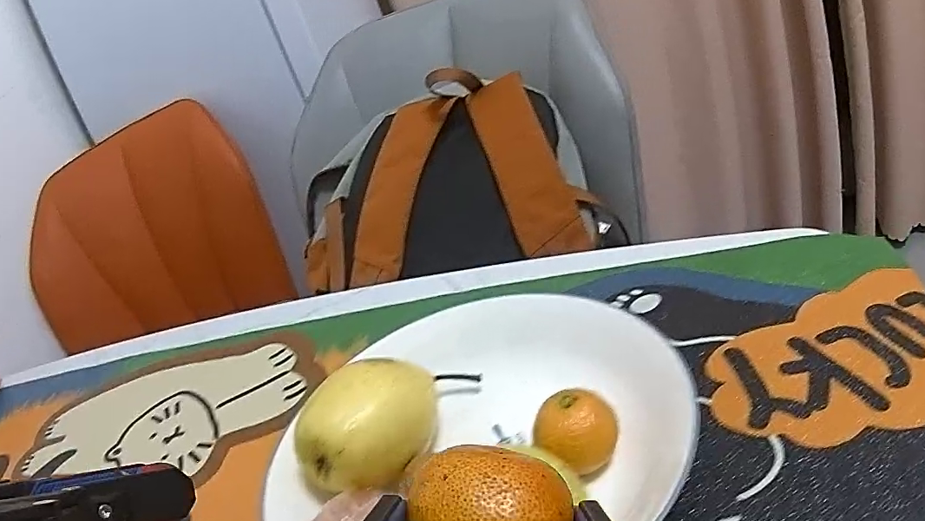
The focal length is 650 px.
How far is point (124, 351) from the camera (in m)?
0.59
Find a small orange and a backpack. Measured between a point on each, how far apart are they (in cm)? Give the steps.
Small orange: at (578, 427), depth ~ 27.8 cm
Backpack: at (467, 181), depth ~ 69.4 cm
Gap in the image plane ~ 23.3 cm
Depth gap = 69.4 - 27.8 = 41.6 cm
Distance = sqrt(gap in the image plane**2 + depth gap**2) = sqrt(23.3**2 + 41.6**2) = 47.7 cm
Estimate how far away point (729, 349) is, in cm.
34.0
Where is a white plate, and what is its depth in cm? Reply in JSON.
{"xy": [534, 345], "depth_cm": 35.3}
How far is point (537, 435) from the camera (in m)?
0.29
